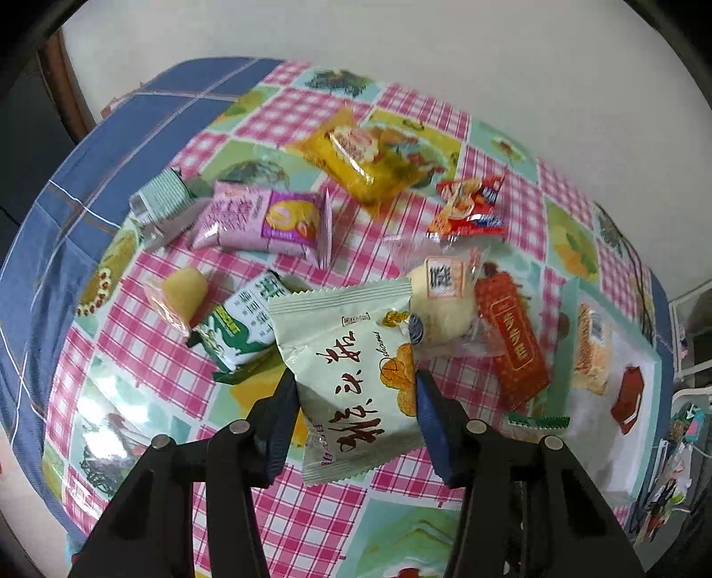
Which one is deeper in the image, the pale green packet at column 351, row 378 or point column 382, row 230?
Point column 382, row 230
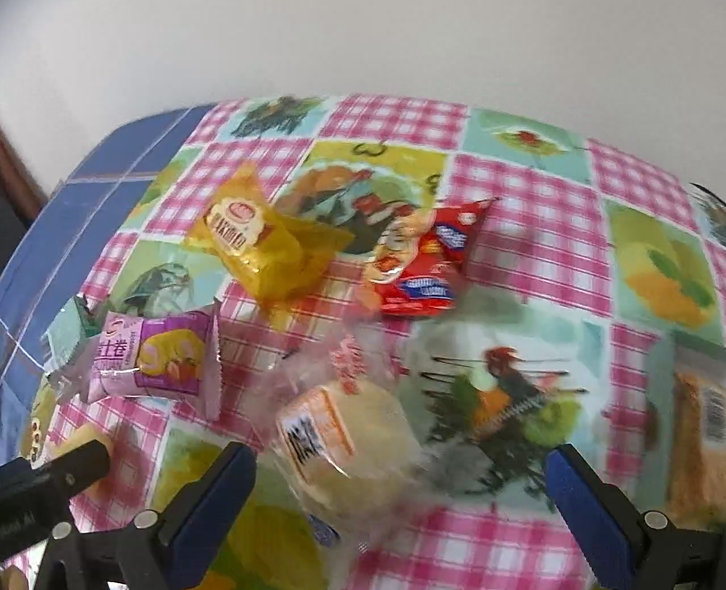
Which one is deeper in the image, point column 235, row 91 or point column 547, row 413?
Point column 235, row 91
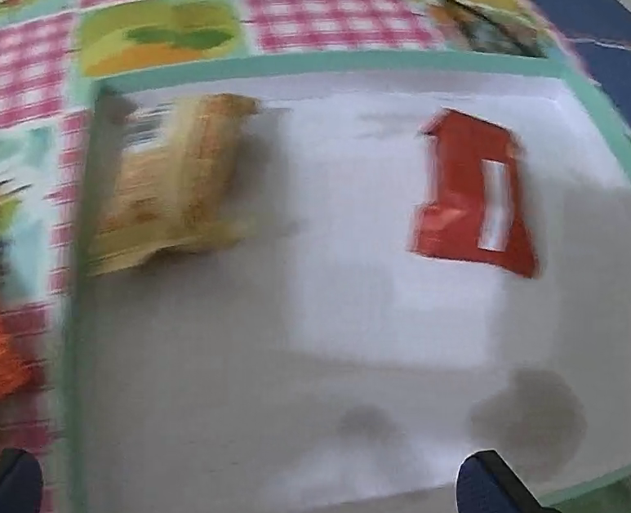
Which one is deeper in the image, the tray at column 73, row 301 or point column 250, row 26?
Point column 250, row 26
